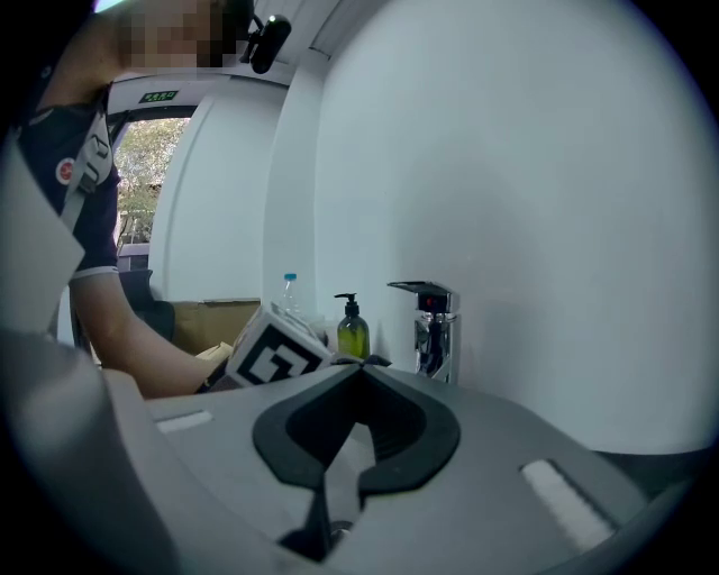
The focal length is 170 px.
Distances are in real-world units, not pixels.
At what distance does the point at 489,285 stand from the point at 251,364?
0.873 feet

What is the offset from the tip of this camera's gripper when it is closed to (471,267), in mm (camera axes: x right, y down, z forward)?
(155, -74, 98)

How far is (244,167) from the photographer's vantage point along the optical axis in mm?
751

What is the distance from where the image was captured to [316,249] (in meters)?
0.634

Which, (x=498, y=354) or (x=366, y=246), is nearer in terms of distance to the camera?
(x=498, y=354)

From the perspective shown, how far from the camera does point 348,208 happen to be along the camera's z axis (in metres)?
0.448

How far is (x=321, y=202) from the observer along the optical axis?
0.599m

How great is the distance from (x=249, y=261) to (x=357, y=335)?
2.531 feet

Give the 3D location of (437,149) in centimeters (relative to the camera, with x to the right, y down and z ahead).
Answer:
(12.8, -22.6, 22.7)

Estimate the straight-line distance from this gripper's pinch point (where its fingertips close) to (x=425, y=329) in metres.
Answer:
0.105

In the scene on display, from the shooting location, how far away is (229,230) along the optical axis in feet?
2.378

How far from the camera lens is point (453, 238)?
224 mm

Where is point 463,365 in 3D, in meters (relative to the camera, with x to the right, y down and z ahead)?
(0.147, 0.118, 0.209)

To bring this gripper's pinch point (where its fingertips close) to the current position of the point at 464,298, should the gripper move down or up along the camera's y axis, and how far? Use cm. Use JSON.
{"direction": "up", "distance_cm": 3.3}

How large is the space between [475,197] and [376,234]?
209 mm

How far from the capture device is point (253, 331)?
116 mm

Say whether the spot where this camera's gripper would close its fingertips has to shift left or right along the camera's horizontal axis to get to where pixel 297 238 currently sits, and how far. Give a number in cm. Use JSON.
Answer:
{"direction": "left", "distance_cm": 24.0}

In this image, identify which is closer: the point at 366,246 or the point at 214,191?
the point at 366,246

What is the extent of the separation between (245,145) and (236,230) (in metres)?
0.579

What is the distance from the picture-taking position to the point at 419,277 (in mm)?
275

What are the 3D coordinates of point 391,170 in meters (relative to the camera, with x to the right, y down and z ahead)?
(0.063, -0.239, 0.315)

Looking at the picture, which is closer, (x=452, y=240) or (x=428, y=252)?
(x=452, y=240)

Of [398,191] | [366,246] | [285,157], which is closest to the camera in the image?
[398,191]

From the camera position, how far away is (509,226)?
159mm

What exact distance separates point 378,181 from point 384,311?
292 mm

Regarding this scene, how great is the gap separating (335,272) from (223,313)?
624 mm

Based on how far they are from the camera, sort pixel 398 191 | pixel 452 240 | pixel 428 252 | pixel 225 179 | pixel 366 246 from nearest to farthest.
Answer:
pixel 452 240, pixel 428 252, pixel 398 191, pixel 366 246, pixel 225 179
